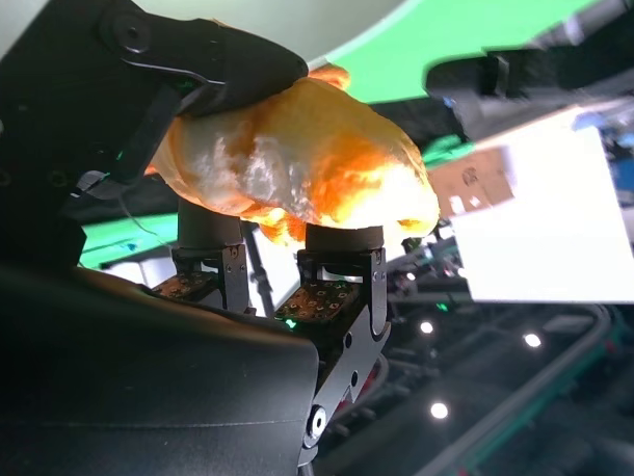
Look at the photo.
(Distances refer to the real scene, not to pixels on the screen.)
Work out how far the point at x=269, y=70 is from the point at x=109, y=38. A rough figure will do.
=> Just about 3 cm.
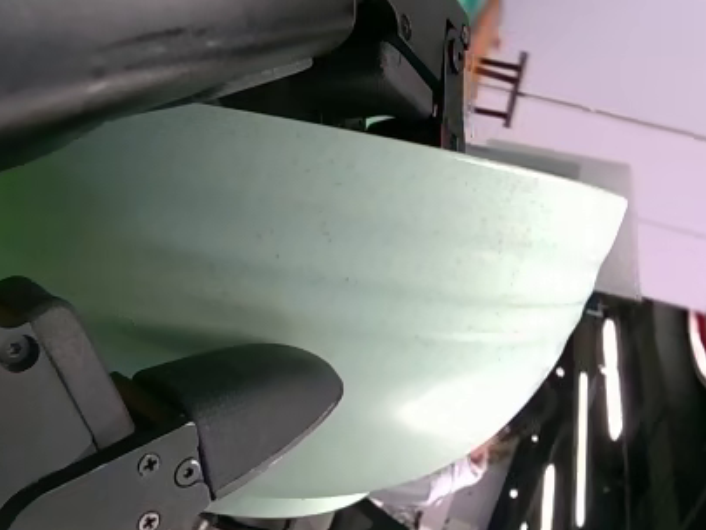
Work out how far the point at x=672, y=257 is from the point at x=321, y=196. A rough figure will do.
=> Just about 227 cm.
